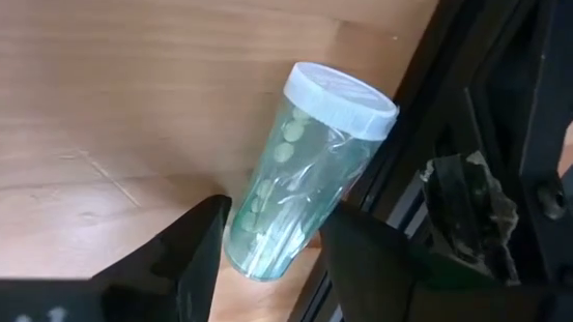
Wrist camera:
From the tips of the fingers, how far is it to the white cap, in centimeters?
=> 4.9 centimeters.
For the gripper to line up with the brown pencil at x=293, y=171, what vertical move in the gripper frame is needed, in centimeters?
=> No brown pencil visible.
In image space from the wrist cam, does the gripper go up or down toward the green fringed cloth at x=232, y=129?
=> No green fringed cloth in view.
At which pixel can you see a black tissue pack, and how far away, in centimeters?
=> Not visible.
